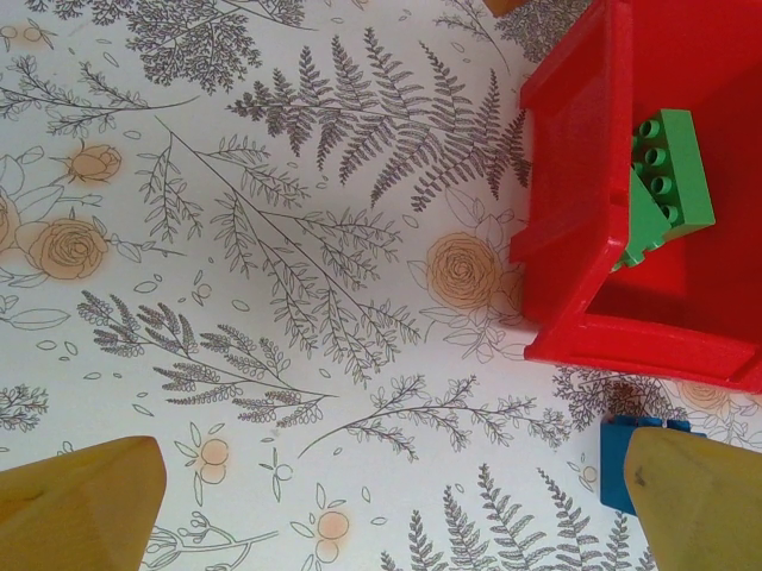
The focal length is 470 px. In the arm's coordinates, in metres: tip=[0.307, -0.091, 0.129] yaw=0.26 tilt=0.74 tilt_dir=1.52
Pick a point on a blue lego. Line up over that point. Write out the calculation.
Blue lego: pixel (617, 431)
Going straight down, the gripper lands at: (323, 429)
Gap right in the picture ≈ 0.139 m
Gap up in the picture ≈ -0.005 m
Picture right, in the arm's axes = (cos(yaw), sin(yaw)) = (cos(0.26), sin(0.26)) = (0.966, 0.257)
Picture up, in the arm's axes = (-sin(yaw), cos(yaw)) = (-0.257, 0.966)
Move = gap right × picture right + gap up × picture up = 0.139 × (0.966, 0.257) + (-0.005) × (-0.257, 0.966) = (0.136, 0.031) m
Goal = tip + move = (0.307, -0.091) + (0.136, 0.031) = (0.443, -0.060) m
Distance to move = √(0.136² + 0.031²) = 0.139 m
Lined up to begin with (within 0.02 m)? 0.139 ≥ 0.02, so no
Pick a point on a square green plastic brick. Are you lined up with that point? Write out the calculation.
Square green plastic brick: pixel (664, 145)
Going straight down, the gripper lands at: (323, 429)
Gap right in the picture ≈ 0.170 m
Gap up in the picture ≈ 0.137 m
Picture right, in the arm's axes = (cos(yaw), sin(yaw)) = (cos(0.26), sin(0.26)) = (0.966, 0.257)
Picture up, in the arm's axes = (-sin(yaw), cos(yaw)) = (-0.257, 0.966)
Move = gap right × picture right + gap up × picture up = 0.170 × (0.966, 0.257) + 0.137 × (-0.257, 0.966) = (0.129, 0.176) m
Goal = tip + move = (0.307, -0.091) + (0.129, 0.176) = (0.436, 0.085) m
Distance to move = √(0.129² + 0.176²) = 0.218 m
Lined up (within 0.02 m)? 0.218 ≥ 0.02, so no
